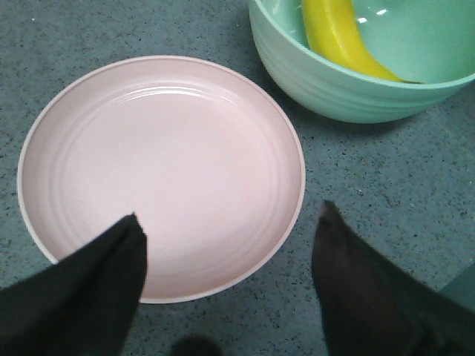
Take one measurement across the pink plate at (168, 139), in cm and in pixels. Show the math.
Real size ~ 19.3 cm
Edge pixels: (36, 119), (289, 231)
Size in the image = sqrt((289 - 36)**2 + (231 - 119)**2) = 277 px
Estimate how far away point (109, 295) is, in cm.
8.8
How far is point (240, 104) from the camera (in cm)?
31.0
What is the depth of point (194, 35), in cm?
36.4
